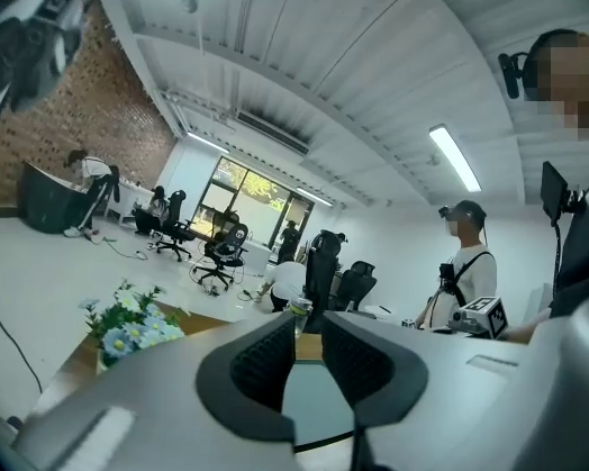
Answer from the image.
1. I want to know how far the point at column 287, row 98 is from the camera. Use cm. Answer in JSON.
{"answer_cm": 210.0}
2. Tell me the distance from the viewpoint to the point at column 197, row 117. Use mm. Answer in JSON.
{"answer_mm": 3491}
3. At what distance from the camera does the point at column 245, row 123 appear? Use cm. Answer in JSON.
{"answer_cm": 254.7}
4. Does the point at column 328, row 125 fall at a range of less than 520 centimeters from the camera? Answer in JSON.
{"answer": true}
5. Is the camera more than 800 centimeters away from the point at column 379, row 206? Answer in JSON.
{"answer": false}
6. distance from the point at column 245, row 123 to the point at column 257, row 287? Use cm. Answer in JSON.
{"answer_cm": 295.2}
